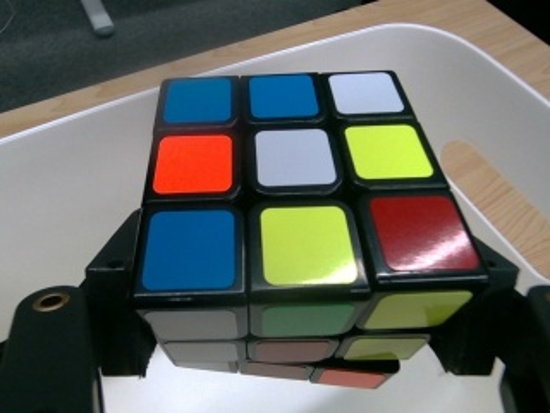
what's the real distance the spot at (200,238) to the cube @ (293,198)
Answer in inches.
Close to 0.8 in.
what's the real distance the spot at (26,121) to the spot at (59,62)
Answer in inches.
Close to 44.2 in.
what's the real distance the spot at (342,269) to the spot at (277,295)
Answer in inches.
Close to 0.5 in.
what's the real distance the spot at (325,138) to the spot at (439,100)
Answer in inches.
Close to 5.3 in.
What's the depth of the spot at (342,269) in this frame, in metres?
Its depth is about 0.068 m.
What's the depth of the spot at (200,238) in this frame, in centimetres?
Estimated at 7.0 cm.
